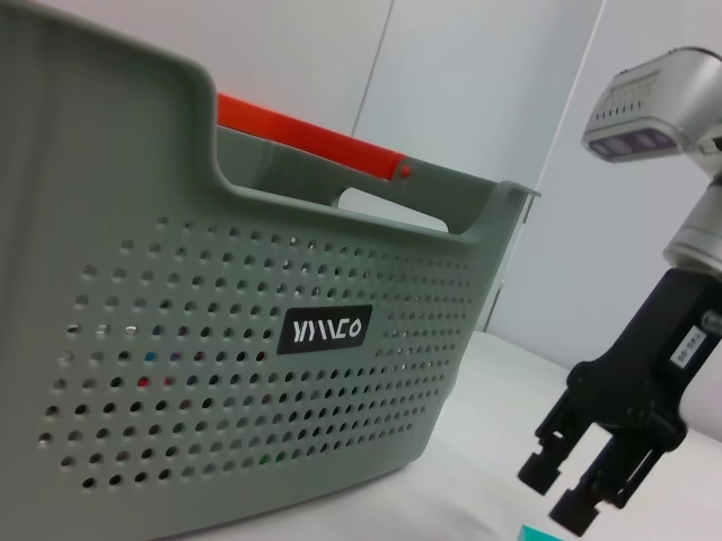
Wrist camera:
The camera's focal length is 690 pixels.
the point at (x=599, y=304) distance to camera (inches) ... 34.7
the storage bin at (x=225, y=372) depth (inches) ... 11.0
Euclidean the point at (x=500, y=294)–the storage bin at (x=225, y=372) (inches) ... 28.8
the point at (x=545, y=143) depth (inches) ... 35.8
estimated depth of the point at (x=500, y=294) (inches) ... 38.0
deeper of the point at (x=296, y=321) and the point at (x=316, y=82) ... point at (x=316, y=82)
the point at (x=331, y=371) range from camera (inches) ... 12.9
